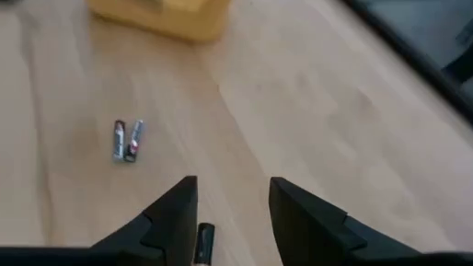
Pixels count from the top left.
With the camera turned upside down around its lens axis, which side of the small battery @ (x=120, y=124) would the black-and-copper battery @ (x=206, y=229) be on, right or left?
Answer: left
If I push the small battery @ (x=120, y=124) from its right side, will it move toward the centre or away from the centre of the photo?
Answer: away from the centre
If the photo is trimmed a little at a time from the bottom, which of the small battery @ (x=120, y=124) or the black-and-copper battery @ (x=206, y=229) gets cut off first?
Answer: the black-and-copper battery
